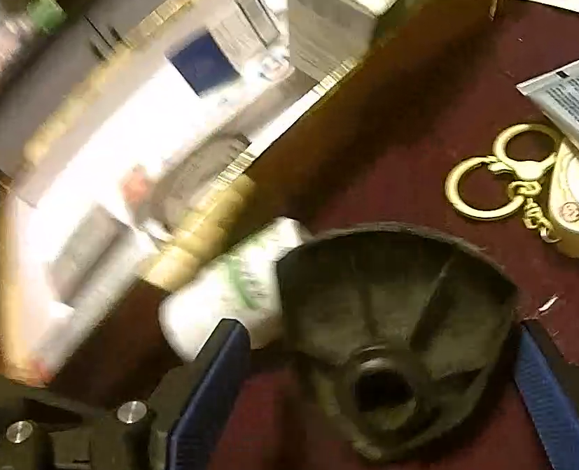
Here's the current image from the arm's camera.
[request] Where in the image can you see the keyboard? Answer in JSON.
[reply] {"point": null}
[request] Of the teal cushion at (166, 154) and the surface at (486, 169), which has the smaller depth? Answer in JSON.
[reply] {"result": null}
[request] Based on this photo, what's the distance between the surface at (426, 75) and the surface at (477, 121)? Answer in cm. Answer in JSON.
[reply] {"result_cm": 3.9}
